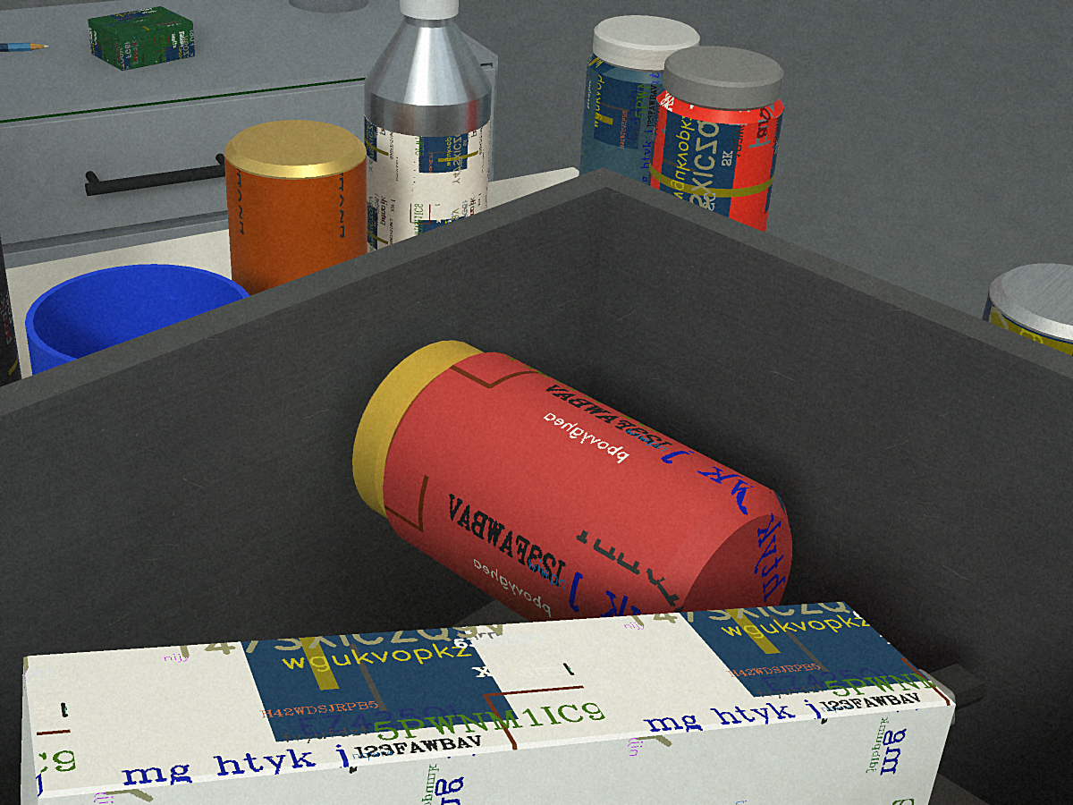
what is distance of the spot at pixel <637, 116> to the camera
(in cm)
around 81.3 centimetres
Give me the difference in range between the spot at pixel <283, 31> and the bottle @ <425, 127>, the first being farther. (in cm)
around 69.2 centimetres
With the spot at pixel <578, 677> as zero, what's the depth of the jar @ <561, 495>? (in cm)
around 10.8 centimetres
